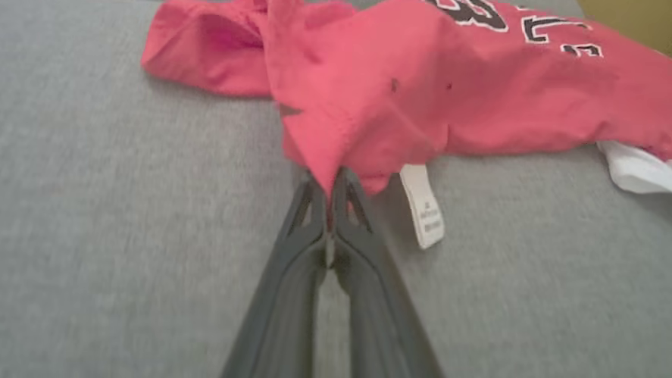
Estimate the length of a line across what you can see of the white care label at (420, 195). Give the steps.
True size ≈ 3.1 cm
Opposite edges: (412, 164), (434, 244)
Size in pixels = √((434 - 412)² + (244 - 164)²) = 83 px
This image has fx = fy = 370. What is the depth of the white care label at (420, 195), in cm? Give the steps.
Depth = focal length · true size / size in pixels = 370 · 3.1 / 83 = 13.8 cm
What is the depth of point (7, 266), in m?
0.11
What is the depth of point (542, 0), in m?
0.45
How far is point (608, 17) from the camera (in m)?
0.50
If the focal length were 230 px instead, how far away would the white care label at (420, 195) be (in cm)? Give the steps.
Depth = focal length · true size / size in pixels = 230 · 3.1 / 83 = 8.6 cm
